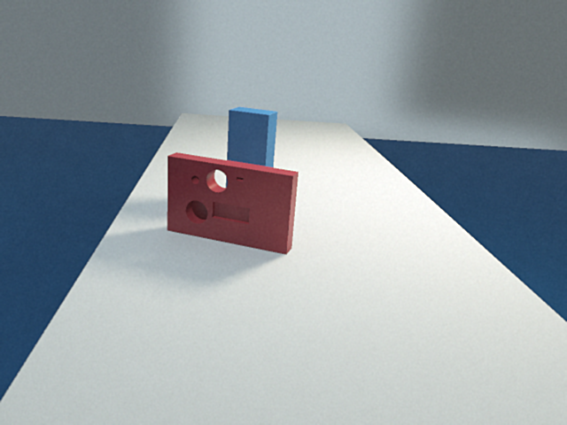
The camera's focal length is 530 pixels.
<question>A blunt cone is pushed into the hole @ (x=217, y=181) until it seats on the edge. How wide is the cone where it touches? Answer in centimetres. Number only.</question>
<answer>4</answer>
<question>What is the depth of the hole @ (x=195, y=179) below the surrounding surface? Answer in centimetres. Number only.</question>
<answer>2</answer>
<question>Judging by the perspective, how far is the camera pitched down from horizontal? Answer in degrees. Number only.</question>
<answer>19</answer>
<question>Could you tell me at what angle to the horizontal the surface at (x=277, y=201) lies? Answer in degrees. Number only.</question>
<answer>90</answer>
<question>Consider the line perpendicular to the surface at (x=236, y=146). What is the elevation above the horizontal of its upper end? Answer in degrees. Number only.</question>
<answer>0</answer>
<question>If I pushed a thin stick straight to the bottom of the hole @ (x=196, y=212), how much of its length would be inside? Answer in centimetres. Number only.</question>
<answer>2</answer>
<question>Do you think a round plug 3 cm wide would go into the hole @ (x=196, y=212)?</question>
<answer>Yes</answer>
